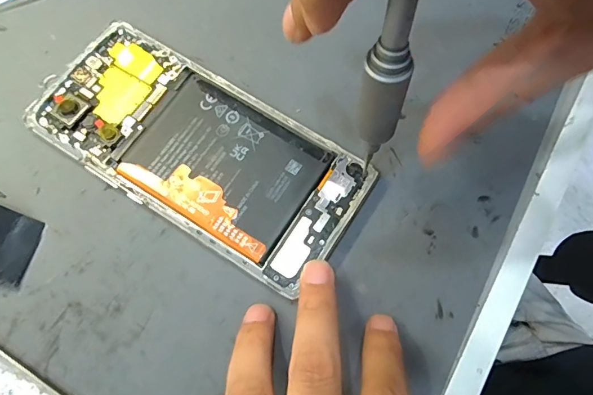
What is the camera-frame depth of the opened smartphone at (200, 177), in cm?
19.6
